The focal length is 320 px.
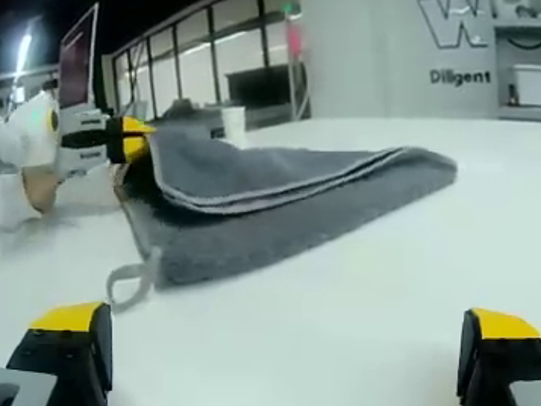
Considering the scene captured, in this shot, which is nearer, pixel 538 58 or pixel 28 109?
pixel 28 109

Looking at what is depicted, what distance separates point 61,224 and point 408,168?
424 mm

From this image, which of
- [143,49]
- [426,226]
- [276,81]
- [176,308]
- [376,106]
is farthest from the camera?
[143,49]

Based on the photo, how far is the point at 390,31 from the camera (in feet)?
7.55

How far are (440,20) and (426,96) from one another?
2.190ft

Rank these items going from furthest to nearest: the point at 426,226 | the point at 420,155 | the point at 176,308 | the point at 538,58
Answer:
the point at 538,58, the point at 420,155, the point at 426,226, the point at 176,308

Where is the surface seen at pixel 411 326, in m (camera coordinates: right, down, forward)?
(0.071, 0.065, 0.144)

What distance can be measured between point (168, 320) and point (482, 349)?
158 mm

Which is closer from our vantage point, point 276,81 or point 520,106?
point 520,106

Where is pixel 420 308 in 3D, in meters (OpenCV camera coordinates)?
(0.081, 0.060, 0.156)

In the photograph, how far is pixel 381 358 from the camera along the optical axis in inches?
5.07

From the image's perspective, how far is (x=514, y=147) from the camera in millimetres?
452

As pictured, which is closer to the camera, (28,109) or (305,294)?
(305,294)

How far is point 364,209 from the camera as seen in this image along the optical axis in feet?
0.90

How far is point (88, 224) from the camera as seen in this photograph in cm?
33.1

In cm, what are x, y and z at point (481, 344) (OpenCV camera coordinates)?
(6.0, 4.3, 7.2)

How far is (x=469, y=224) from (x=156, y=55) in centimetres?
585.5

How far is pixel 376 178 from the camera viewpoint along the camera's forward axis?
13.38 inches

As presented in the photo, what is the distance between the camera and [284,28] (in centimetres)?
347.6

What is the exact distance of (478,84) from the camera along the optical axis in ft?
6.67

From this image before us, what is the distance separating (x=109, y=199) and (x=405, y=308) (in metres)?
0.41

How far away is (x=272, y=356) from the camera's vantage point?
0.14 meters

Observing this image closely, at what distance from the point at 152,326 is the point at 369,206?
0.20m
